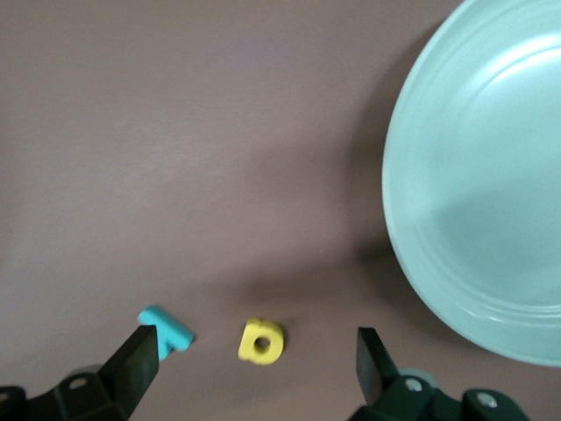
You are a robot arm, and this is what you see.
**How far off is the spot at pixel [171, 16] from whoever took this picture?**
Roughly 177 mm.

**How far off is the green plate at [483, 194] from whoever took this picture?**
Roughly 179 mm.

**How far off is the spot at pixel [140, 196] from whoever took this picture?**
Roughly 196 mm.

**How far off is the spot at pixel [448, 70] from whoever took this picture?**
Roughly 164 mm.

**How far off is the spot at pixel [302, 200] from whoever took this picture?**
Roughly 191 mm.

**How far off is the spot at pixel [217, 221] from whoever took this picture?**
Roughly 196 mm.

